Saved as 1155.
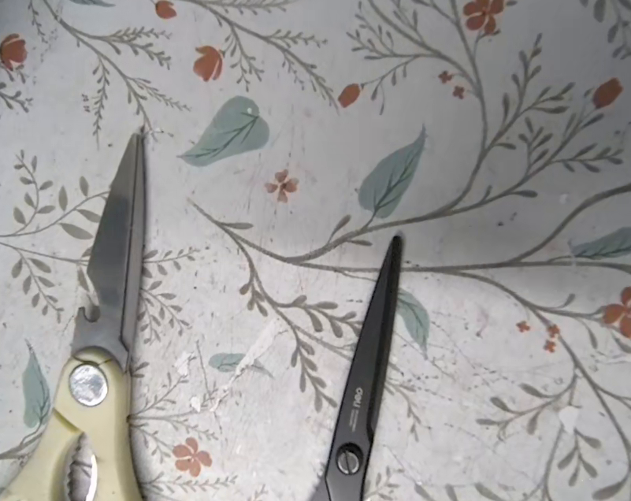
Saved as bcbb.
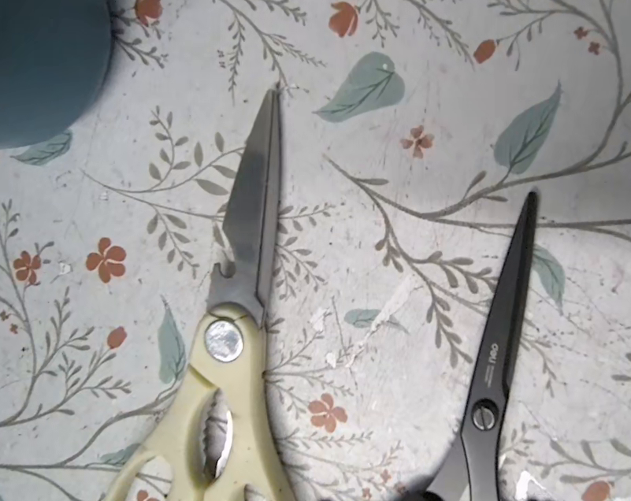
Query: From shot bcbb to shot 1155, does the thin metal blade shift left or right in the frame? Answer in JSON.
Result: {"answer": "left"}
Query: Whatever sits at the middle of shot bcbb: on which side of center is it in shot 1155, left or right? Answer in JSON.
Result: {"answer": "left"}
